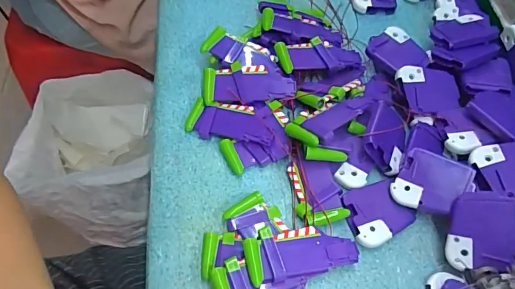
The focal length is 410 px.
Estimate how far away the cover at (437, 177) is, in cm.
35.3
